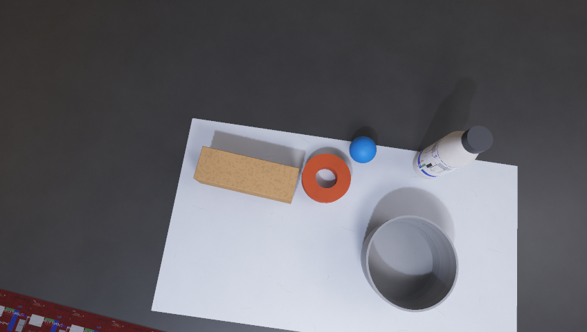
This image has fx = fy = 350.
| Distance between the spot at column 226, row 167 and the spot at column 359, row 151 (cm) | 18.8 cm |
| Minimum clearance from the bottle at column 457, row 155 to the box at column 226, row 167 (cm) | 17.7 cm |
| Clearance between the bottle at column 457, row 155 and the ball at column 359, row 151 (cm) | 6.3 cm |
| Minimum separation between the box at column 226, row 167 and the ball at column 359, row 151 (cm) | 8.1 cm |
